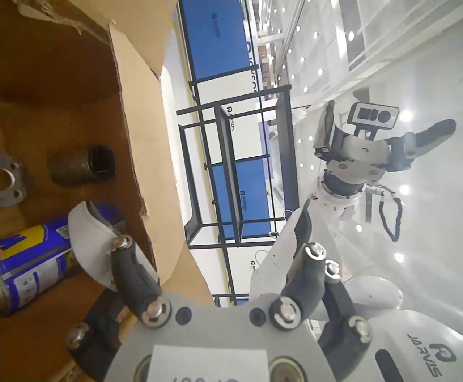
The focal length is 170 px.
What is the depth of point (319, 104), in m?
4.998
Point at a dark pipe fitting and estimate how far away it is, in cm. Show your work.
Position in the image: (83, 167)
Opposite edges: (50, 174), (115, 159)
Apparent size = √((115 − 50)² + (174 − 159)²) = 67 px
True size ≈ 7.6 cm
Distance from the camera = focal length × true size ÷ apparent size = 170 × 7.6 ÷ 67 = 19.3 cm
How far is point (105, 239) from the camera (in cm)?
9.4
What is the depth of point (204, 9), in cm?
234.2
